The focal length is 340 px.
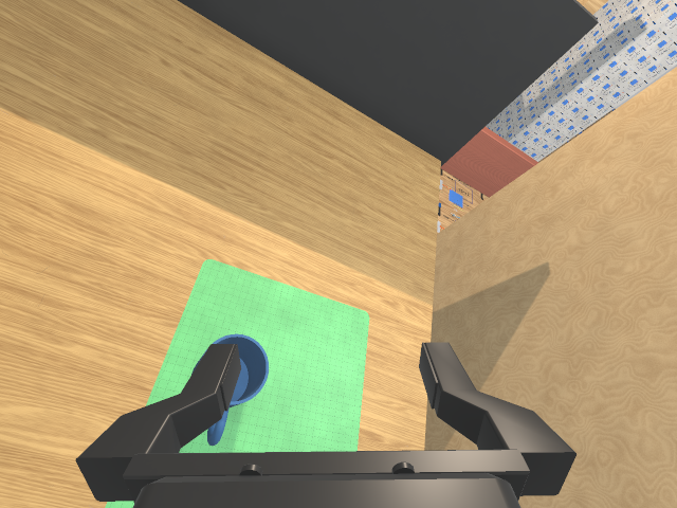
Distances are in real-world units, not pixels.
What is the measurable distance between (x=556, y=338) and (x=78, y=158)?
803 millimetres

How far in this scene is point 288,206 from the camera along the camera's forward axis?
1.940 feet

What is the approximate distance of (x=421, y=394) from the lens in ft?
1.810

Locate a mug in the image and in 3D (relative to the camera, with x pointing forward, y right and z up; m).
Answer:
[246, 380], at (0.439, -0.116, -0.161)

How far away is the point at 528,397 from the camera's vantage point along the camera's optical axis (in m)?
0.614

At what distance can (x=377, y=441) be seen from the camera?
0.486 metres

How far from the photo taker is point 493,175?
1.923 meters

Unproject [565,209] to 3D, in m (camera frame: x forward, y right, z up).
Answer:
(0.712, 0.469, 0.093)

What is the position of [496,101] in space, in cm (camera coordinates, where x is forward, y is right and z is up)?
(72.0, 33.0, 31.9)

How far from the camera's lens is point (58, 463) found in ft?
1.096

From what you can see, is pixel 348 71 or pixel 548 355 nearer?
pixel 548 355

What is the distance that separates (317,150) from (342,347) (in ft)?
1.262

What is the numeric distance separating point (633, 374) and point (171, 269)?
2.156 feet

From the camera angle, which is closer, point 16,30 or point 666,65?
point 16,30

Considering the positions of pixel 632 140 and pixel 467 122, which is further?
pixel 467 122

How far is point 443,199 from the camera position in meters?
1.851

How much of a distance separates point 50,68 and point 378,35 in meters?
0.543

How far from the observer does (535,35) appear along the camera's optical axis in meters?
0.612
